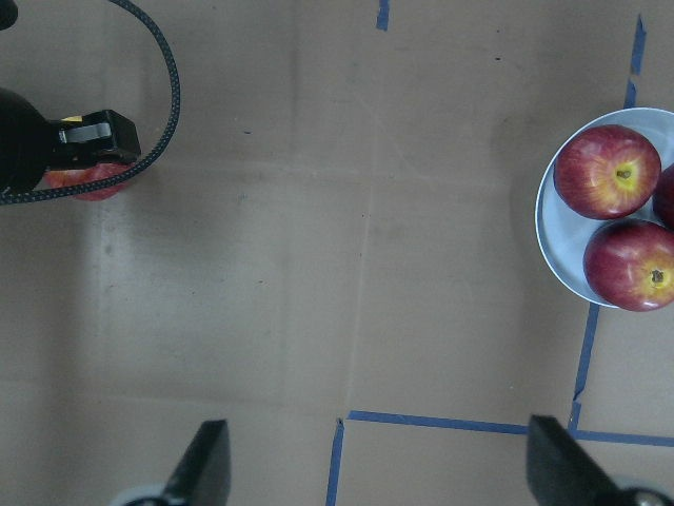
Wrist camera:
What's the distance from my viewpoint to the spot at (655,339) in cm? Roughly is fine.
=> ~49 cm.
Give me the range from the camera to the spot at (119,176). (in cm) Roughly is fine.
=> ~38 cm.
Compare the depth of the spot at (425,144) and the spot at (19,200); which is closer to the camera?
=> The spot at (19,200).
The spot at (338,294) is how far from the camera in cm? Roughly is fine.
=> ~48 cm.
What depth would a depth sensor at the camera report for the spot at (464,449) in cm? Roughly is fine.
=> ~50 cm.
